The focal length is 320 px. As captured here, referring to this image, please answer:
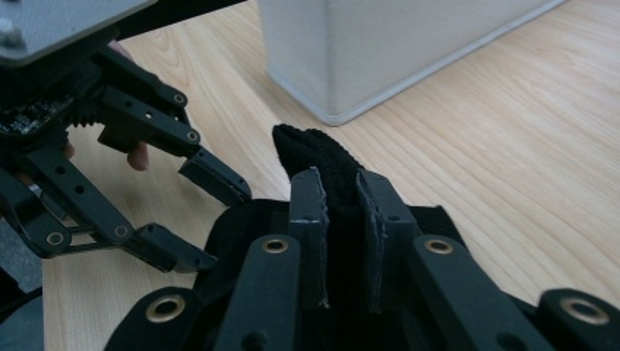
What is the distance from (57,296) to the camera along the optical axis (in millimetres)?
170

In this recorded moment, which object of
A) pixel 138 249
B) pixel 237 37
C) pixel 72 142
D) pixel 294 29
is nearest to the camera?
pixel 138 249

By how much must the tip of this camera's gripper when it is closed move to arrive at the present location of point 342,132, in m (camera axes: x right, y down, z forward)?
(0.016, -0.038, 0.122)

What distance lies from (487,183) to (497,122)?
0.061m

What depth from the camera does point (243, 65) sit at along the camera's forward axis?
1.003ft

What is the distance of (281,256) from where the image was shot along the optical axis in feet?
0.216

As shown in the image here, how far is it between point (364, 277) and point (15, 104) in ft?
0.468

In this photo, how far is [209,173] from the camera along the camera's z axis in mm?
177

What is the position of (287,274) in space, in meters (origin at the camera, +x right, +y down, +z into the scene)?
(-0.004, 0.019, 0.061)

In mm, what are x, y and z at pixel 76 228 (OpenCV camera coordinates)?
(-94, 22, 127)

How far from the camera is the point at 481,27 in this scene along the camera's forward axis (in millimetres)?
272

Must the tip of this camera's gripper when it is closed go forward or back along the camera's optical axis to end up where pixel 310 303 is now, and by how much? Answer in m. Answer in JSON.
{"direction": "back", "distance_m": 0.031}

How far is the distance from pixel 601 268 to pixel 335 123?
0.171 m

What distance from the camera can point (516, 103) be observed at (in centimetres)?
24.0

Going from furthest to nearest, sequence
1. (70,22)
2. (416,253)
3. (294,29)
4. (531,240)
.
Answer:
(294,29), (531,240), (70,22), (416,253)

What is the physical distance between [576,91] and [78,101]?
12.89 inches

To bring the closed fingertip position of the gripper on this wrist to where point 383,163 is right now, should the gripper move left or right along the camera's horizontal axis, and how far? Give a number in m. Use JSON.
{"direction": "right", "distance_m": 0.041}

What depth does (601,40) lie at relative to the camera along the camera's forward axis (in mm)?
284

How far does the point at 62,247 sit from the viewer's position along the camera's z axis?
4.71 inches

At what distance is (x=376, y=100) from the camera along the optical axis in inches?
9.69

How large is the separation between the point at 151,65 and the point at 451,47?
283mm

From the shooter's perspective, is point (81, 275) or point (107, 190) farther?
point (107, 190)

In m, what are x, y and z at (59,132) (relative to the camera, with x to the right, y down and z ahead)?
(-0.106, -0.018, 0.133)

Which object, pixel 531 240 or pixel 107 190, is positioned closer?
pixel 531 240

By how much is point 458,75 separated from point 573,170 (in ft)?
0.379

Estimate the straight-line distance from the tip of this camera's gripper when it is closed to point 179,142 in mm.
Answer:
100

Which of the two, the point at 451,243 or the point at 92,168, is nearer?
the point at 451,243
